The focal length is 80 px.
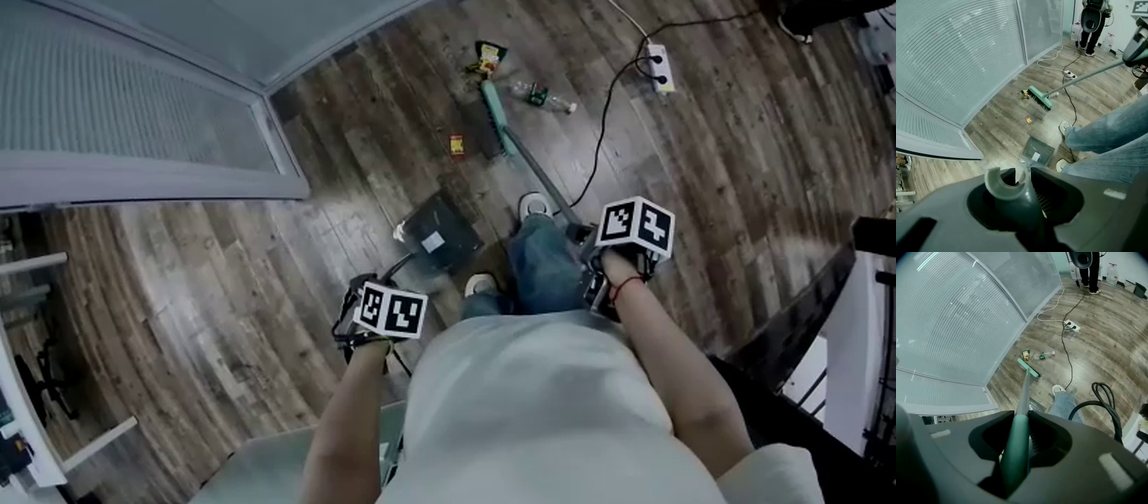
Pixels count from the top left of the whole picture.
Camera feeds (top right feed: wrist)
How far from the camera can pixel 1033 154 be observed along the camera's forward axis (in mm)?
689

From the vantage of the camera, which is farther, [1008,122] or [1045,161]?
[1008,122]

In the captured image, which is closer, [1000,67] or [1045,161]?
[1045,161]

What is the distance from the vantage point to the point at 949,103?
0.630 meters

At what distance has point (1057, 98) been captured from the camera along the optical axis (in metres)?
0.856

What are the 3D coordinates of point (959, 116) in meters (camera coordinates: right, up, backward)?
(-0.683, 0.106, -0.798)

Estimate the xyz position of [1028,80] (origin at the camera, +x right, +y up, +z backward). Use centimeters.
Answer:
(7.7, 58.9, -101.8)

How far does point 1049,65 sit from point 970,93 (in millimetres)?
1155

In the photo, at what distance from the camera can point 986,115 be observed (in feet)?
2.985

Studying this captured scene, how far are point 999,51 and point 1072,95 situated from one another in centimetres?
92.2

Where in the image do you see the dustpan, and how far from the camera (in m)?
(1037,150), 0.696 m

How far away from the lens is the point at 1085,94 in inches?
32.59

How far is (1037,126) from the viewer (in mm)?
777

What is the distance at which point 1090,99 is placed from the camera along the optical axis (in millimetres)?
796

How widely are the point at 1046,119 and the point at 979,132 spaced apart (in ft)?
2.315

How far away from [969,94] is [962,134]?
16.75 inches

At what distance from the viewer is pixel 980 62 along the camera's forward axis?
0.642 metres
